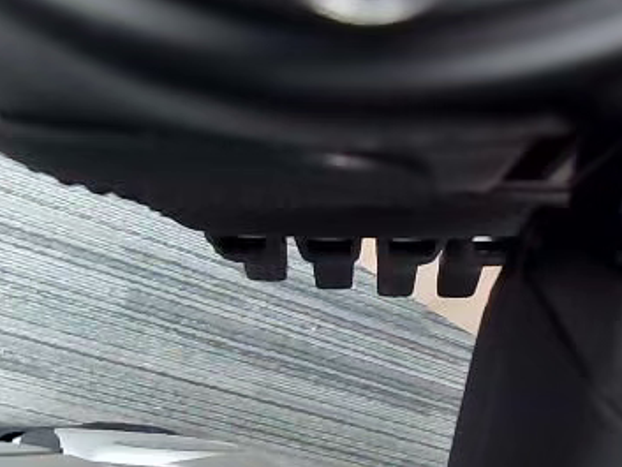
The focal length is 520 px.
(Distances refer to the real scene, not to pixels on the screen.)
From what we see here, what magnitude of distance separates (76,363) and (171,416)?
0.329ft

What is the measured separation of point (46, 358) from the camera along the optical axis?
50.9 centimetres

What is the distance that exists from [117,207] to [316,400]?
0.29 m

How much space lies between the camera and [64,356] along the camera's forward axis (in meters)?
0.51

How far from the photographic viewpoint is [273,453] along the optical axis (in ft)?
1.73

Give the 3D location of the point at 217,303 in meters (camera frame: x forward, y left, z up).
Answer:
(0.563, 0.098, -0.075)

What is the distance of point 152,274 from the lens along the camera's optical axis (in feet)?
1.82

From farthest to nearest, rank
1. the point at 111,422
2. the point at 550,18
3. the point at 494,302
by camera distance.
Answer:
the point at 111,422 > the point at 494,302 > the point at 550,18

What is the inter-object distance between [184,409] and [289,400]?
0.11 meters

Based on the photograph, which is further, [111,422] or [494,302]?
[111,422]

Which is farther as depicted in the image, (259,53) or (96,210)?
(96,210)

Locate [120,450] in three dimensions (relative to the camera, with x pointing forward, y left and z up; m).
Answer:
(0.176, 0.064, -0.073)

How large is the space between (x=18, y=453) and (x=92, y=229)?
0.47 metres

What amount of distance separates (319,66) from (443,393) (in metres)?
0.60

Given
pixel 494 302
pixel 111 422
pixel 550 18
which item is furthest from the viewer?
pixel 111 422

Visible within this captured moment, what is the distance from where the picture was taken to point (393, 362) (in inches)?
23.26

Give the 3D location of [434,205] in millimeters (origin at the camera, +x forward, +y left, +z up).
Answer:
(67, -16, 4)

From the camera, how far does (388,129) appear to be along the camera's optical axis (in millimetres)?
52

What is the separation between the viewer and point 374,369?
582 millimetres

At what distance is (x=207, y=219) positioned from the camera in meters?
0.09

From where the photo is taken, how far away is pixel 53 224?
54.8 cm

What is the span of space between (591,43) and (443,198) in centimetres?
2.5

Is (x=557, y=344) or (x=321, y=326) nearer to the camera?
(x=557, y=344)
